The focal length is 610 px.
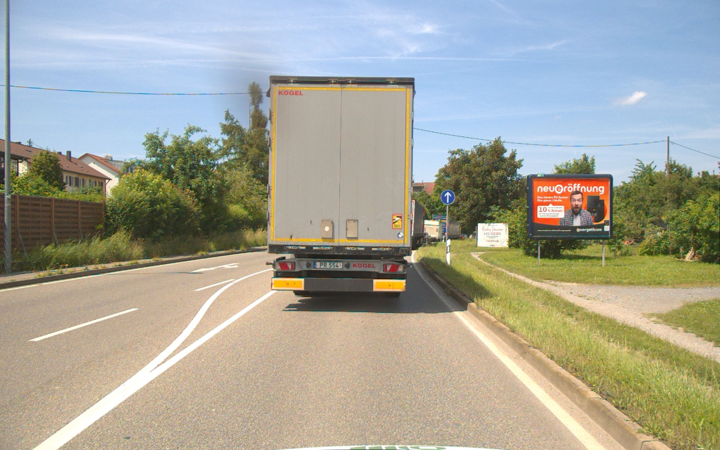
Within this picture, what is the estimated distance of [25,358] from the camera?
6.81 m

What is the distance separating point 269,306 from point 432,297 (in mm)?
3744

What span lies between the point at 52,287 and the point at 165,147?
18.8 m

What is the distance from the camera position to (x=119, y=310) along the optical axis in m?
10.5

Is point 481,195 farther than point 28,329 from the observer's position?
Yes

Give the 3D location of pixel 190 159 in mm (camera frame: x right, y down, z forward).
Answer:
(-9170, -3105, 31674)

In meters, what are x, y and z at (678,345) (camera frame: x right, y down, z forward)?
(4.92, 1.87, 9.53)

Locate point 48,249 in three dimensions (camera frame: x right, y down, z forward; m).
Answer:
(-9.06, 0.77, 17.31)

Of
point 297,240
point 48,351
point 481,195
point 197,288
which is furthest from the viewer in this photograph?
point 481,195

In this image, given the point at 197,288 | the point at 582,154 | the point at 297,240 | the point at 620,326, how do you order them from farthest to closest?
the point at 582,154
the point at 197,288
the point at 620,326
the point at 297,240

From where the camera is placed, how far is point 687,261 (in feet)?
99.3

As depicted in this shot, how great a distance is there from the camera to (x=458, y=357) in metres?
7.08

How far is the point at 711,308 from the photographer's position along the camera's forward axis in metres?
13.4

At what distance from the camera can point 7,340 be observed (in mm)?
7797

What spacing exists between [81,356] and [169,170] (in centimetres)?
2605

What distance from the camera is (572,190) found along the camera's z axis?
2777 centimetres

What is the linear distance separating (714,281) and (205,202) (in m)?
23.8

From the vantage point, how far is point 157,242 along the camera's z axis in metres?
25.6

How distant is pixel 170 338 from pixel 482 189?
4494 centimetres

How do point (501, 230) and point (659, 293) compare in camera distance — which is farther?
point (501, 230)

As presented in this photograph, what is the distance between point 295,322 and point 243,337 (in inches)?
56.3

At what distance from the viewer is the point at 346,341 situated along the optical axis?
7989 millimetres

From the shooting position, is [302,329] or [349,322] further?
[349,322]
